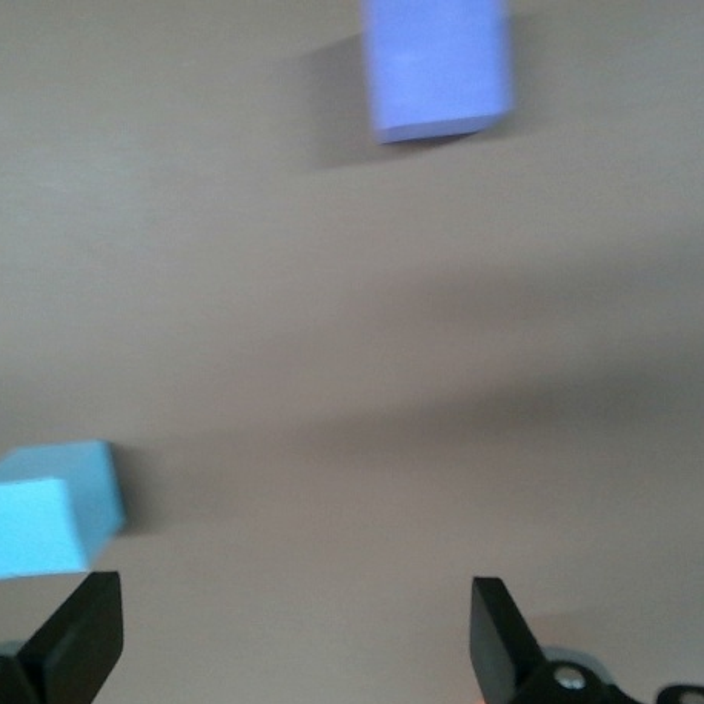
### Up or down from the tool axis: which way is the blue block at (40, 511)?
down

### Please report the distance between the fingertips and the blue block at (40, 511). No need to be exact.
24 cm

